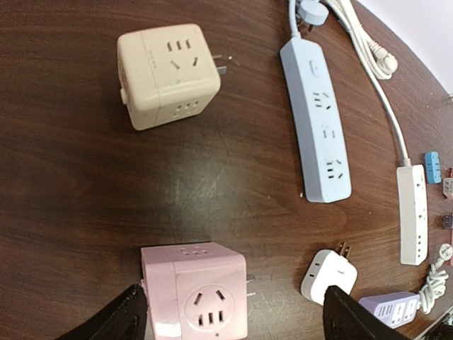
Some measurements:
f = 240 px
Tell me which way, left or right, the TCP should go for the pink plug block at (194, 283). Left
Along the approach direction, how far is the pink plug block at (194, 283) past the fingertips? Around 2.4 centimeters
